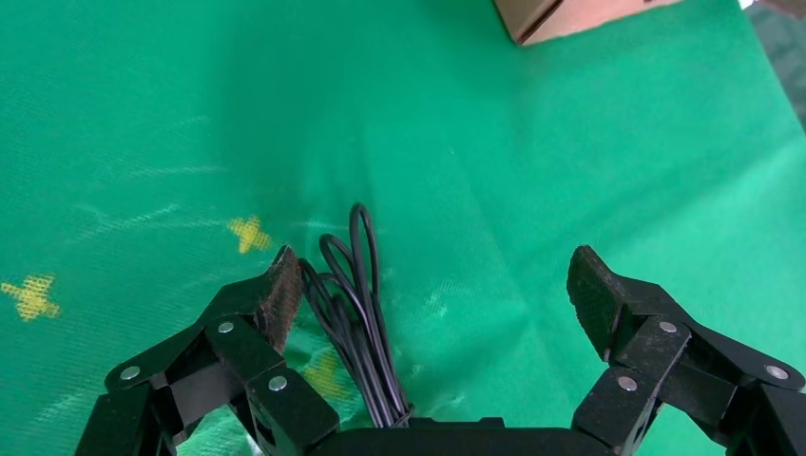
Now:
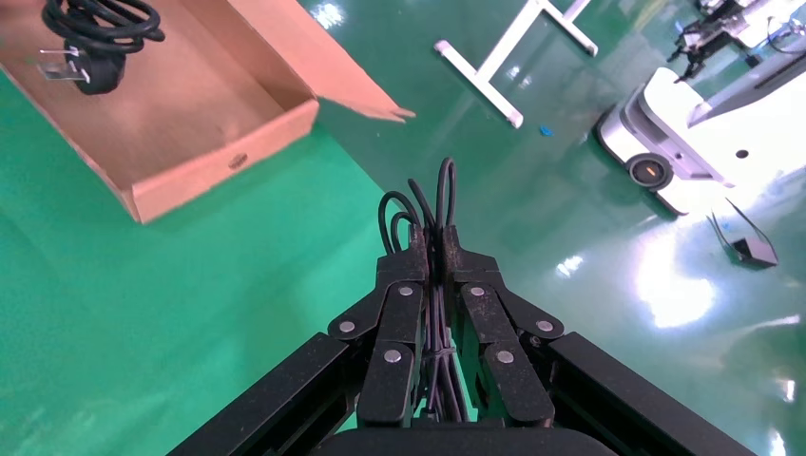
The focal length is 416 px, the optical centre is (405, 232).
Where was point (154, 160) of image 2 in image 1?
out of view
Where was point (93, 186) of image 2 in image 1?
out of view
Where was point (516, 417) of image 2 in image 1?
on the gripper
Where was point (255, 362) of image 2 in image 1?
hidden
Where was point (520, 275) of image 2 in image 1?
out of view
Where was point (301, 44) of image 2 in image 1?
out of view
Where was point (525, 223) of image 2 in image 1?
out of view
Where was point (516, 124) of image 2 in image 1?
out of view
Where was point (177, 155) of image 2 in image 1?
out of view
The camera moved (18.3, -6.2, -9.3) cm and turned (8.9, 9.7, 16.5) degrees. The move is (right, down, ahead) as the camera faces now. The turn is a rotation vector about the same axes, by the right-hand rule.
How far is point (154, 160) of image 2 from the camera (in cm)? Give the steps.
In image 1: out of view, so can't triangulate
Estimated depth ≈ 34.3 cm
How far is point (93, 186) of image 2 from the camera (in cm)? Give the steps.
In image 1: out of view, so can't triangulate
Estimated depth ≈ 31.9 cm
